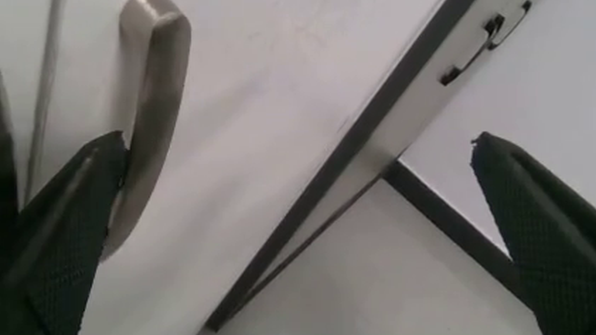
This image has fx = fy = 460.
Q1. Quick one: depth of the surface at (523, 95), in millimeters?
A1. 1154

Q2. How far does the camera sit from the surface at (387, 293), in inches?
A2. 41.5

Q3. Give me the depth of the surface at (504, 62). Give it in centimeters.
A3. 110.9

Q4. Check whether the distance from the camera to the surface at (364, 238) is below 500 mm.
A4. no

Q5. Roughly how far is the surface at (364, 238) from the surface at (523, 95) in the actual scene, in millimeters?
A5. 515

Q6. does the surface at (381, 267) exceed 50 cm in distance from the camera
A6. yes

